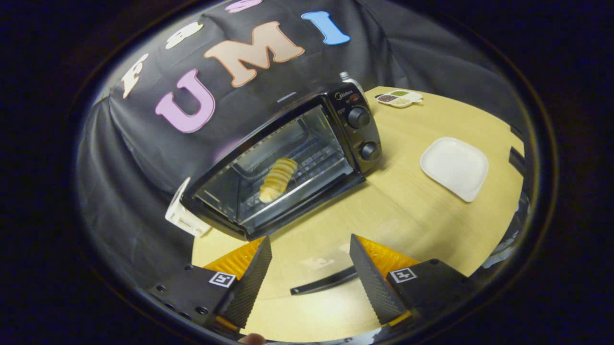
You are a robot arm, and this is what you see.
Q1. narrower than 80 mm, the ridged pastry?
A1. yes

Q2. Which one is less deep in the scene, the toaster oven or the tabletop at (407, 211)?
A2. tabletop

